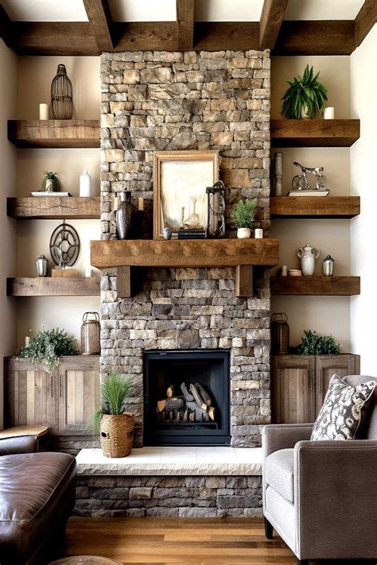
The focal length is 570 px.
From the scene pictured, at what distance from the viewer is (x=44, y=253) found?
4.76 metres

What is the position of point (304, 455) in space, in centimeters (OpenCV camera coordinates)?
(57, 85, 277)

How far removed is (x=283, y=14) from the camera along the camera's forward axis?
12.8ft

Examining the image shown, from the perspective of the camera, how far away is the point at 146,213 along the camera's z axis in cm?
439

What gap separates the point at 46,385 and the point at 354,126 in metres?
3.15

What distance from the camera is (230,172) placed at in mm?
4371

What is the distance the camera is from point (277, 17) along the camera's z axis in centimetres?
392

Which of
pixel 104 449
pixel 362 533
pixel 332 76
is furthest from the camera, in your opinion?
pixel 332 76

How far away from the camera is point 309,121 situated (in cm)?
448

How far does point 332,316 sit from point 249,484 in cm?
160

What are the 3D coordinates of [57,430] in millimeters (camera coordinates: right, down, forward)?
(-1008, 1140, 4363)

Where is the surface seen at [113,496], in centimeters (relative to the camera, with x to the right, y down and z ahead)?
(-52, 147, 389)

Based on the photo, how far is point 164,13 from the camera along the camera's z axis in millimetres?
4262

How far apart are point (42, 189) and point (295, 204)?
6.72ft

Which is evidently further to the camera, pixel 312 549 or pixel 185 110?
pixel 185 110

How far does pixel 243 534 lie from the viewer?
353cm

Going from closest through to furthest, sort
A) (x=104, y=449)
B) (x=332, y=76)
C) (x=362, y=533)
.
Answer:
(x=362, y=533), (x=104, y=449), (x=332, y=76)

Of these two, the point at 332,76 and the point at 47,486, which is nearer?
the point at 47,486

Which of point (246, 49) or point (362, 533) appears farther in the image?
point (246, 49)

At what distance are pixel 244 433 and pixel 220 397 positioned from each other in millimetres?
340

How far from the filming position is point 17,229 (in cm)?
478

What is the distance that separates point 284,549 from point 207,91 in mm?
3236

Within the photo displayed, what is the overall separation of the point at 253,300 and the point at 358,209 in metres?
1.13
